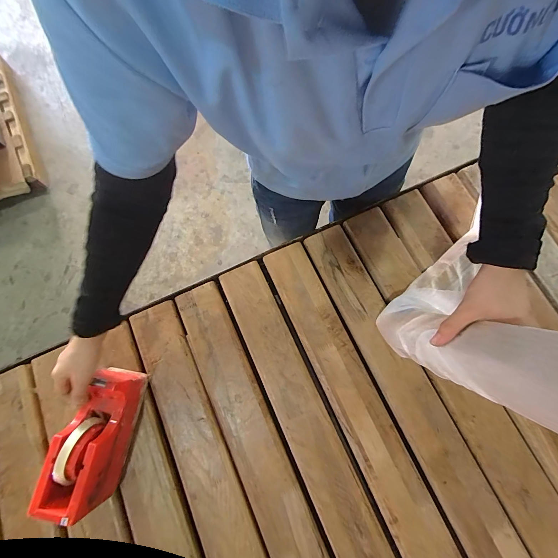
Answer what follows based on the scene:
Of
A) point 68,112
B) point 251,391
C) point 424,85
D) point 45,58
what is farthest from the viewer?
point 45,58

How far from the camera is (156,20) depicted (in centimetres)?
15.4

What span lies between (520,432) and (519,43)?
2.076 ft

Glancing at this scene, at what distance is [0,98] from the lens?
1572 millimetres

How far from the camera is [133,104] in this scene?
0.670ft

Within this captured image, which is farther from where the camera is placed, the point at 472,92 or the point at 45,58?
the point at 45,58

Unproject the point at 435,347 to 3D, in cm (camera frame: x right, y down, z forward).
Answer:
(19.6, 8.6, 34.7)

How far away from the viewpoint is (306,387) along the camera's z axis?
531 mm

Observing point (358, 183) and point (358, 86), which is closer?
point (358, 86)

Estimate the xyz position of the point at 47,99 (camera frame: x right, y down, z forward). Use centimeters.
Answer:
(-144.2, -112.0, 172.5)

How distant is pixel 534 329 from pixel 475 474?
1.370 ft

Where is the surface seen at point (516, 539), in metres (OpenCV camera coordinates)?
(0.405, 0.444, 0.471)

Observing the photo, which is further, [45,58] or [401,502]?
[45,58]

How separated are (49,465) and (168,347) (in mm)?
232

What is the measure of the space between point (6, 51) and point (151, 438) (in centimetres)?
266.7

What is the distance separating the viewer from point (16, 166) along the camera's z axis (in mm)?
1398

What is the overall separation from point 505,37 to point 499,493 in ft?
2.21

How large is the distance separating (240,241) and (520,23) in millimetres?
1272

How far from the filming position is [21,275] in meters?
1.32

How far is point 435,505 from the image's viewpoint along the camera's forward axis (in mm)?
476

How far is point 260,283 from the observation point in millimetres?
587

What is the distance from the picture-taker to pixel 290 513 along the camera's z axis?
0.48 metres

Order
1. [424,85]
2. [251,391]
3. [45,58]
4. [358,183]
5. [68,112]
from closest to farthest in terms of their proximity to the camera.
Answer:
[424,85]
[358,183]
[251,391]
[68,112]
[45,58]
